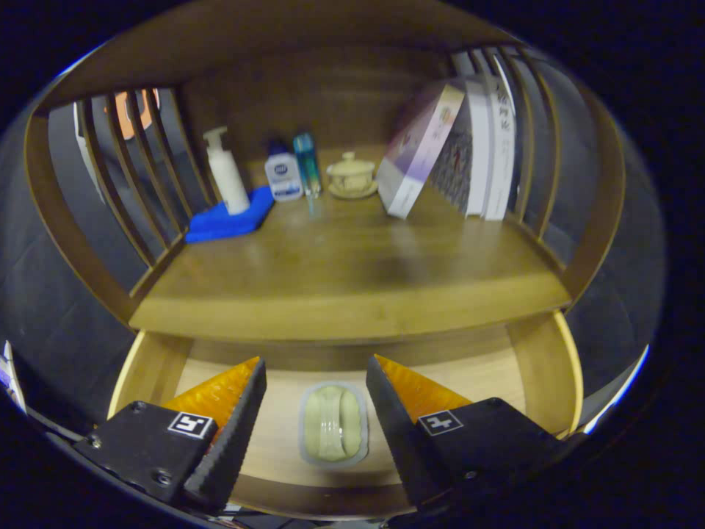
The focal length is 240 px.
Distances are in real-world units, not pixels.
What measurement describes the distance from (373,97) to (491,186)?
0.256 meters

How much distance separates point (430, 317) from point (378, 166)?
338 mm

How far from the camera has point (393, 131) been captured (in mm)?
354

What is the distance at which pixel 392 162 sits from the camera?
341 mm

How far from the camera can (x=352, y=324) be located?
7.64 inches

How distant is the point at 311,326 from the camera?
194 millimetres

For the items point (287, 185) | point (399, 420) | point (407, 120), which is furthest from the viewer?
point (287, 185)

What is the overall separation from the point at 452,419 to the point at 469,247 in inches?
9.56

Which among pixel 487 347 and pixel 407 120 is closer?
pixel 487 347

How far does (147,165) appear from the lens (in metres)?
0.216

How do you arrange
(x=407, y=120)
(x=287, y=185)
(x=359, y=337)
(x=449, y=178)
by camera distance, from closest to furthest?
(x=359, y=337)
(x=407, y=120)
(x=449, y=178)
(x=287, y=185)

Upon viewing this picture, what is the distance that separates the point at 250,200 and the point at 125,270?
0.263 metres

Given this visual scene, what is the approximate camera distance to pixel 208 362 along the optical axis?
262 millimetres

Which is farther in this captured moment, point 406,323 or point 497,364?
point 497,364

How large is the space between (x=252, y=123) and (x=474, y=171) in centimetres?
37.2

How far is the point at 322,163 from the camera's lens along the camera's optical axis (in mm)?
396

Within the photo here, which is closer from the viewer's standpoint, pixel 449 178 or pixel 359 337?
pixel 359 337

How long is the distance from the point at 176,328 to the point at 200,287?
0.068 meters

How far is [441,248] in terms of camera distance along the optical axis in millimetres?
266

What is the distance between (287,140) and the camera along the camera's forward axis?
1.171ft

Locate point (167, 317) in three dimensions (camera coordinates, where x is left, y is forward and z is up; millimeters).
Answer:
(206, 201, -69)

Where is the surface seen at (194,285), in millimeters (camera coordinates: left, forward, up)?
(192, 242, -29)

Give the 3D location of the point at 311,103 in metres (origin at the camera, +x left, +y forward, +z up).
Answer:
(0.054, 0.308, 0.316)
